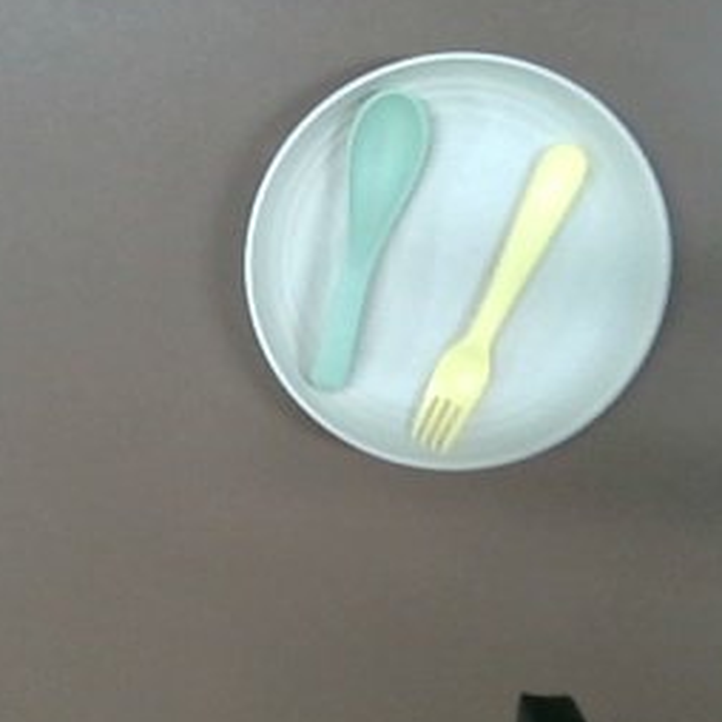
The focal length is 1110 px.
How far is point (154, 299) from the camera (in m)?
0.561
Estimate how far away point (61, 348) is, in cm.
56.8
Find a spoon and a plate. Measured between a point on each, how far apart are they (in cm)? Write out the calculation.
Spoon: pixel (388, 143), depth ≈ 52.3 cm
Plate: pixel (572, 348), depth ≈ 55.0 cm
Offset in the image plane ≈ 13.6 cm
Depth offset = 55.0 − 52.3 = 2.7 cm
Total distance = √(offset in the image plane² + depth offset²) = √(13.6² + 2.7²) = 13.9 cm
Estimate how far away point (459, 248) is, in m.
0.546
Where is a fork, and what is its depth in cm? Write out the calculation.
Pixel: (459, 382)
Edge pixels: (427, 444), (576, 146)
Size in pixels = √((576 − 427)² + (444 − 146)²) = 333 px
Real size ≈ 16.3 cm
Depth = focal length × real size ÷ size in pixels = 1110 × 16.3 ÷ 333 = 54.3 cm
